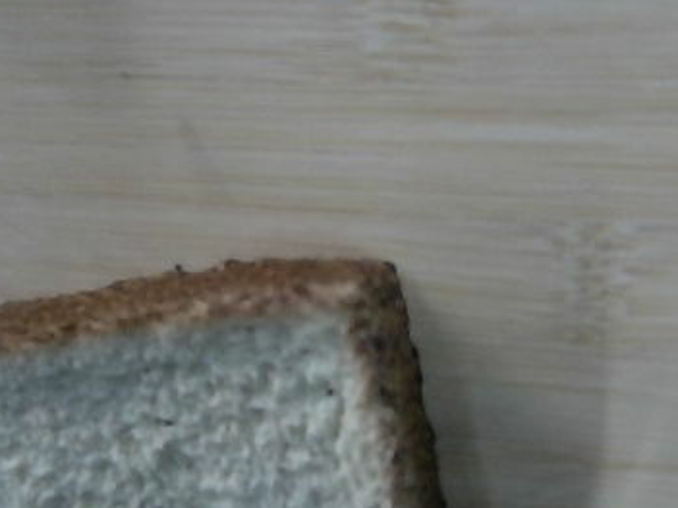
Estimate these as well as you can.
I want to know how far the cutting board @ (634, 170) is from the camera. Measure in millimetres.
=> 140 millimetres.
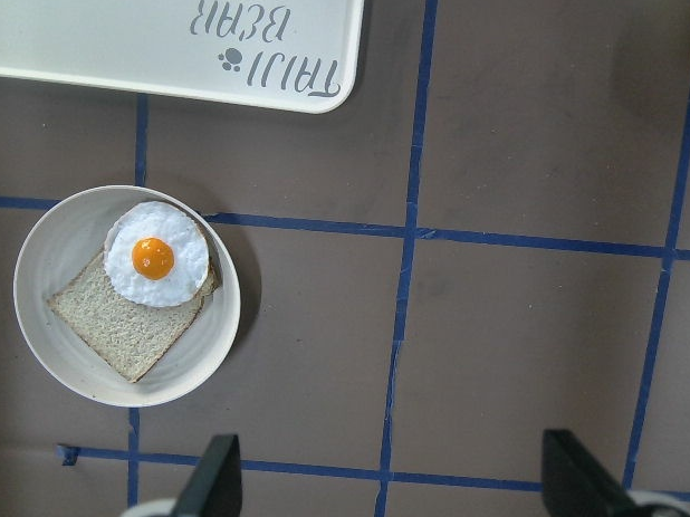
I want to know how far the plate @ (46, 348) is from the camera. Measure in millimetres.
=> 474 millimetres.
